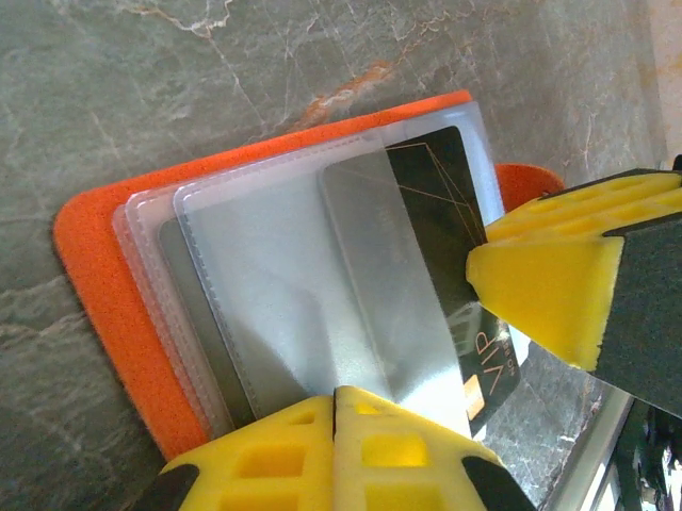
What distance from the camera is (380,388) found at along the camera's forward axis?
0.103m

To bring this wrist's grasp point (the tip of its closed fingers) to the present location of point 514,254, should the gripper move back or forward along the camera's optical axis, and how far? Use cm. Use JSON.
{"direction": "forward", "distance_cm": 1.8}

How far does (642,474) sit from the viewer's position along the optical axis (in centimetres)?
28.5

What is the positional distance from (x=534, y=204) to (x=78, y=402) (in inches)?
5.36

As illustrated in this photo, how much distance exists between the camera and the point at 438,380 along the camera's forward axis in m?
0.115

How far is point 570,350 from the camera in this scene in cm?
10.3

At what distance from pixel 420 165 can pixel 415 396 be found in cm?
6.1

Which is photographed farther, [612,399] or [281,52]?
[612,399]

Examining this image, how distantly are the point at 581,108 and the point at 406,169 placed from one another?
22.5cm

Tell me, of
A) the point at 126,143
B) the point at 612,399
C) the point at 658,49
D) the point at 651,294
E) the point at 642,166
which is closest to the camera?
the point at 126,143

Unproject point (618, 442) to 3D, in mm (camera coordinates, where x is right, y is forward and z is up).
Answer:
(186, 273, -122)

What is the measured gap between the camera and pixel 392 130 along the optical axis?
0.110 meters

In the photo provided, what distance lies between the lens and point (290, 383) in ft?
0.290

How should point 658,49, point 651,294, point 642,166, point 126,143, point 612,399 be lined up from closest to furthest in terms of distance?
point 126,143 → point 651,294 → point 612,399 → point 642,166 → point 658,49

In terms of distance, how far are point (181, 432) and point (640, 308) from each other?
10.3cm

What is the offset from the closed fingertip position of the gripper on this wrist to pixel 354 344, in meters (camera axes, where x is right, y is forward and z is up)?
(0.003, 0.005, 0.014)

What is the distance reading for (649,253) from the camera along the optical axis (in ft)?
0.307

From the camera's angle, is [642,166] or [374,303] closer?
[374,303]

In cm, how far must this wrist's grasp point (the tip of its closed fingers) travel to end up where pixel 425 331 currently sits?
3.3

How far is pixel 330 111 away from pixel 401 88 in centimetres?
3.5

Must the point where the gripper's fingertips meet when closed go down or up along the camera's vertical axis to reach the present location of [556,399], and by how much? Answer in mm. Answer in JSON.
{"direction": "down", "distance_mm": 36}

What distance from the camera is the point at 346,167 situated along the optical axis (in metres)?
0.099

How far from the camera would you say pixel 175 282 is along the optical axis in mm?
74

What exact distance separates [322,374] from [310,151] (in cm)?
5.0

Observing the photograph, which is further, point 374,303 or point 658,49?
point 658,49

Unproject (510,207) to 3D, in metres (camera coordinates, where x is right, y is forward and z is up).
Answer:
(0.072, 0.171, 0.020)

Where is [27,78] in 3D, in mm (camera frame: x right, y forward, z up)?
(-49, 66, 28)
